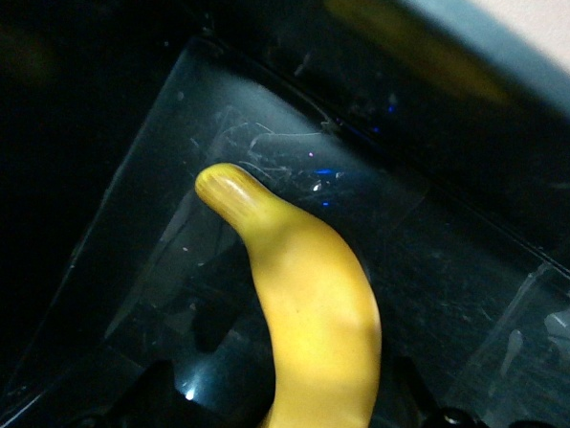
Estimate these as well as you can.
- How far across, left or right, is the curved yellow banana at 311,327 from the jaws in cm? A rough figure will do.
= right 1
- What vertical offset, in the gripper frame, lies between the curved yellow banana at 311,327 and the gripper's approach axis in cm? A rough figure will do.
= up 3
